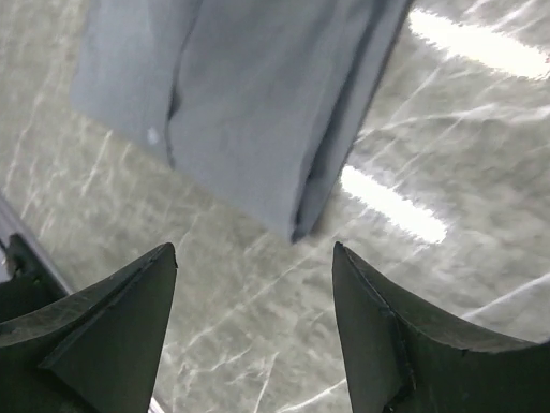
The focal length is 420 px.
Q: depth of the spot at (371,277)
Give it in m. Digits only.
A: 0.110
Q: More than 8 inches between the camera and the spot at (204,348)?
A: yes
